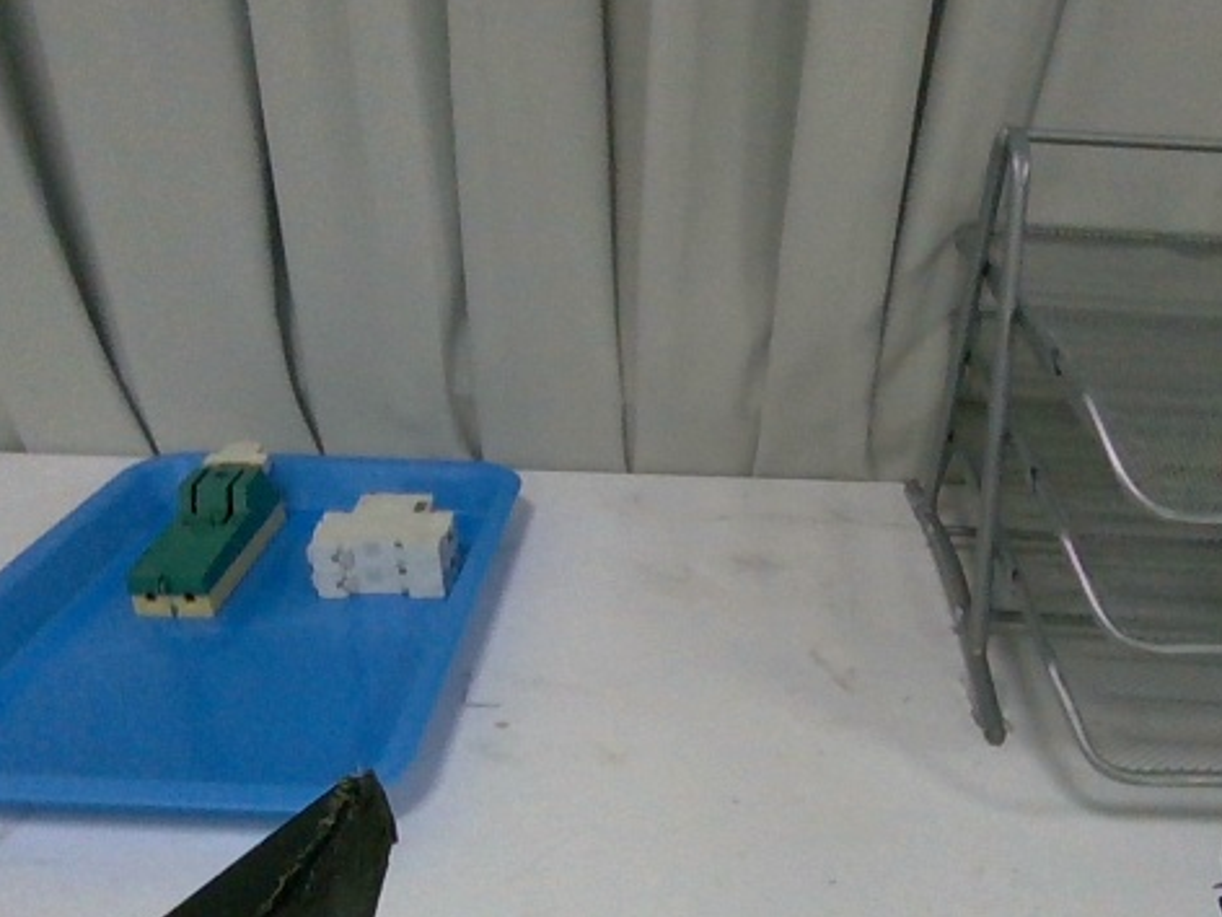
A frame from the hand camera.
Which vertical line of a 3x3 composition grid lies farther from the blue tray located at (45, 698): right or left?
=> right
Laying a cloth over one half of the frame, left or right, which half leaves the blue tray located at (45, 698) covered?
=> left
